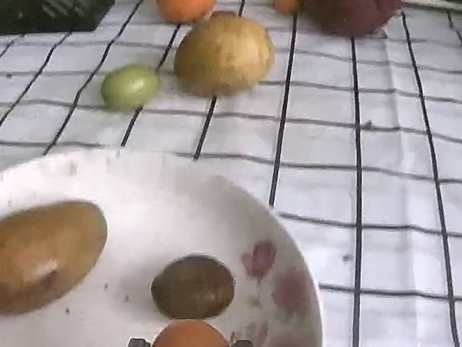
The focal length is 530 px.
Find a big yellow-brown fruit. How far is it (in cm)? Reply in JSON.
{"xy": [226, 53], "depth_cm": 30.4}
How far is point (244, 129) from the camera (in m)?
0.316
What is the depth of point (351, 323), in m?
0.225
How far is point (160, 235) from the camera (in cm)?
25.5
